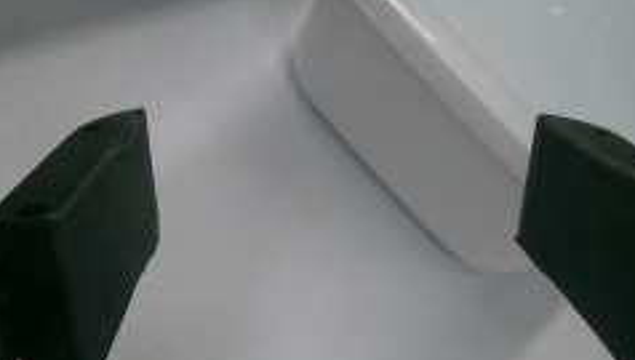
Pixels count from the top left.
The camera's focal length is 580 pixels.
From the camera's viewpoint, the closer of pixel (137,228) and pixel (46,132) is pixel (137,228).
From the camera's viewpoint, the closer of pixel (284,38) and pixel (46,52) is pixel (46,52).
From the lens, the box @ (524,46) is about 16.7 cm away.
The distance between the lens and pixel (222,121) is 19.1 cm.
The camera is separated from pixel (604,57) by 18.0 cm.
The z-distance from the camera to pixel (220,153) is 18.6 cm.
